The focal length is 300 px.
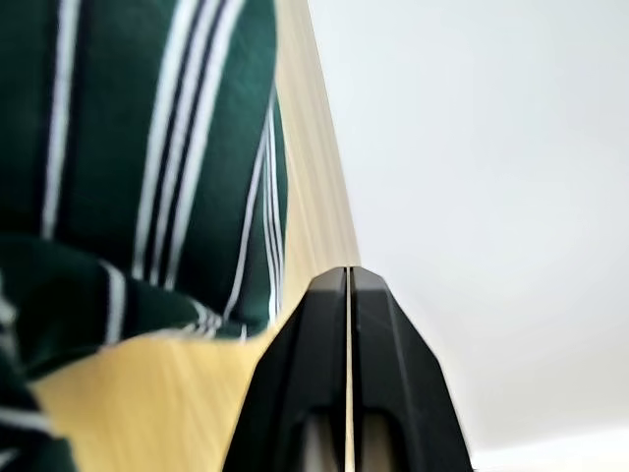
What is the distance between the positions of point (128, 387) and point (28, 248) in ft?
0.18

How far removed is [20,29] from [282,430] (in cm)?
10.9

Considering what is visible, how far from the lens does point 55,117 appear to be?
77 millimetres

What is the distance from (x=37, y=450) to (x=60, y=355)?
0.079 feet

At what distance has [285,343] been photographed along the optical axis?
0.07 meters

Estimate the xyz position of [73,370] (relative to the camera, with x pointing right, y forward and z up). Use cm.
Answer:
(-7.2, 8.6, -3.4)

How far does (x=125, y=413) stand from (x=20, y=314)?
48mm

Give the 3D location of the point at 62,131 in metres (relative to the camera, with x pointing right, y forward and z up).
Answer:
(-0.068, 0.078, 0.032)

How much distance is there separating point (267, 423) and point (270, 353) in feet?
0.04

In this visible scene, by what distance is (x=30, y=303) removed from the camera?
7.1 cm

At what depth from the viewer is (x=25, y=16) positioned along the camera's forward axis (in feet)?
0.23

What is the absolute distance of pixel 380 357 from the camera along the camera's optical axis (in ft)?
0.20

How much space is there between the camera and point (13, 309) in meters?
0.07

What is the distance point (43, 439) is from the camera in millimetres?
77

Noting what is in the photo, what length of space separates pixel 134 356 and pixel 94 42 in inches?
3.80

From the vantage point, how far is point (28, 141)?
2.83 inches

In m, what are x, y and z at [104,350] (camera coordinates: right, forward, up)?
(-0.068, 0.093, -0.031)

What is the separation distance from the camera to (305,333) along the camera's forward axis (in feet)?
0.21

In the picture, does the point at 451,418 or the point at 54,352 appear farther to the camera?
the point at 54,352
